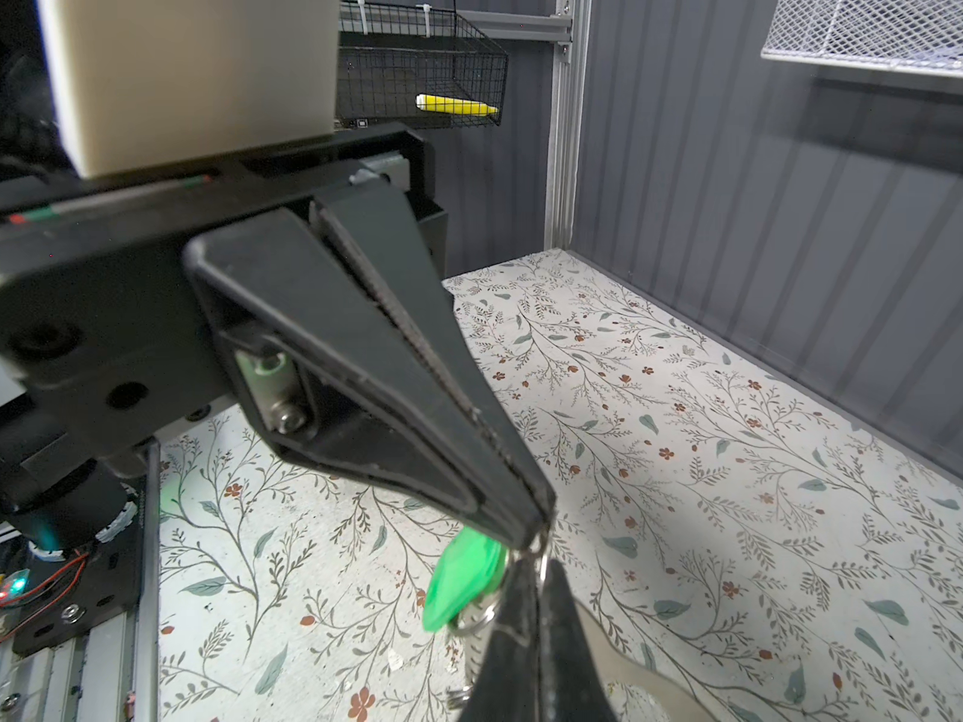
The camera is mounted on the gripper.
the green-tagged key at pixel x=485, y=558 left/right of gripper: left
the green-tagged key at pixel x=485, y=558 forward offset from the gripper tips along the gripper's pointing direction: 0.007m
